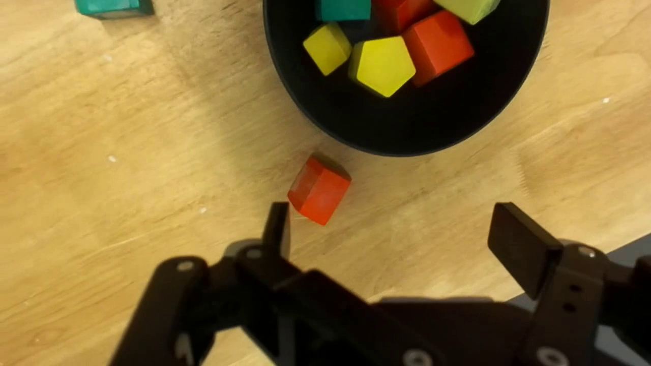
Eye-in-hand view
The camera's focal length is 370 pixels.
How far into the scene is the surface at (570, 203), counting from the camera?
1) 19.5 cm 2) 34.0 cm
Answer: 2
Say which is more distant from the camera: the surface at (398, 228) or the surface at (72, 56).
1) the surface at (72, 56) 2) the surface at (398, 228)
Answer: 2
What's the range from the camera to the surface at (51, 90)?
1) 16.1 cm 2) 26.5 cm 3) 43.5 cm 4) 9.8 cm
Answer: 2
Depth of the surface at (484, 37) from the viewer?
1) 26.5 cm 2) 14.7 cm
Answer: 1
